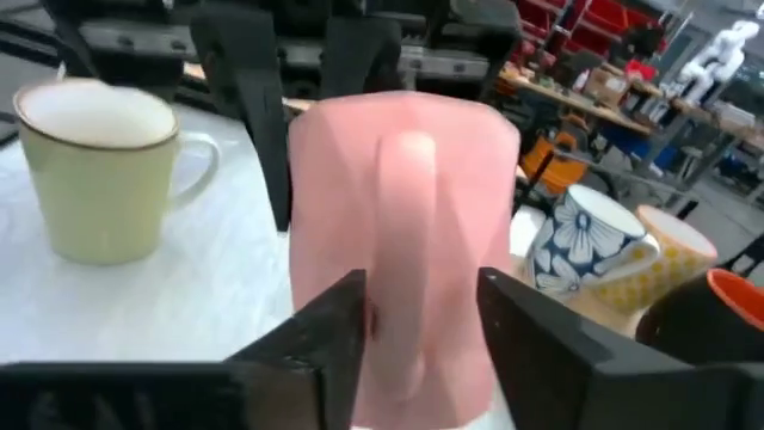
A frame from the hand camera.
Looking from the bottom of the picture upward, is the grey patterned mug at 592,233 seen later than the black mug at 701,326? Yes.
If I crop a thin strip at a time from the left side, which of the grey patterned mug at 592,233 or the cream mug at 102,137 stays in the picture longer? The grey patterned mug.
To crop this photo so the black mug at 701,326 stays in but the cream mug at 102,137 is cut off, which side should I trim from, right or left? Left.
To move the black mug at 701,326 to the centre of the picture, should it be slid left or right? Left.
